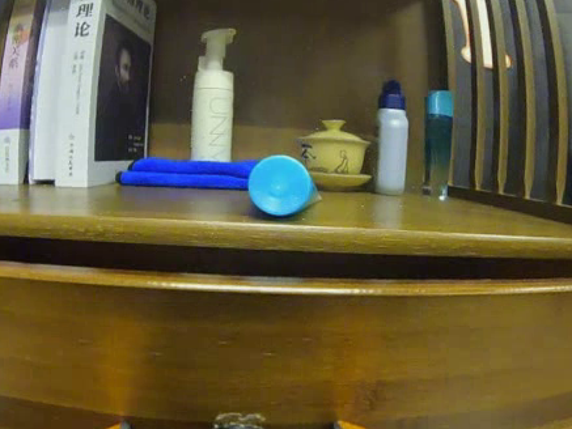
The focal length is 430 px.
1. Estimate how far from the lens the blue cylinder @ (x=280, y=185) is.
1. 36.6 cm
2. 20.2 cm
2
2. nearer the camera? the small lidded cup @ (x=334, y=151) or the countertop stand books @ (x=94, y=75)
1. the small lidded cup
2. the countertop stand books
2
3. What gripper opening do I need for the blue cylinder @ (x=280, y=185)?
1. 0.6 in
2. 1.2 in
2
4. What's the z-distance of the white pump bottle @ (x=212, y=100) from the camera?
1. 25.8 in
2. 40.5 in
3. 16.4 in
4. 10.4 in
3
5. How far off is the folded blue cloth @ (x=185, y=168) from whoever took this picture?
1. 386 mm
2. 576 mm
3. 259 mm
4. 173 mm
1
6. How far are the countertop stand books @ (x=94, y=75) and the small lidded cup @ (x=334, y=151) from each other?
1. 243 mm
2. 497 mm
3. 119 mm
1
